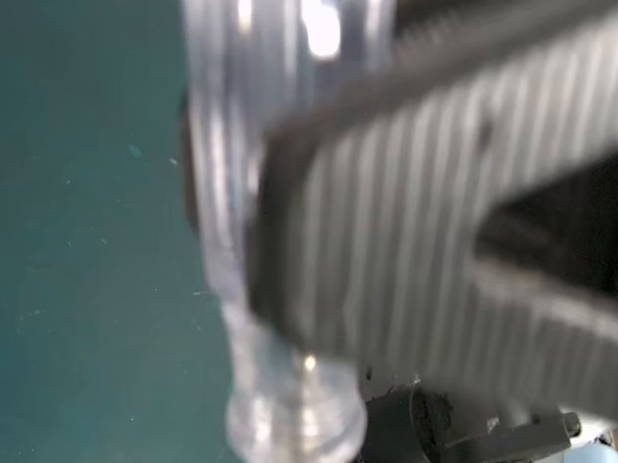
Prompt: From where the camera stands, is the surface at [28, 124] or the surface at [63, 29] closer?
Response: surface at [28, 124]

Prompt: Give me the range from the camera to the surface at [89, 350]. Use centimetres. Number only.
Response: 28.3

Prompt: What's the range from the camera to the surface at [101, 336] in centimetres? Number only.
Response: 29.2

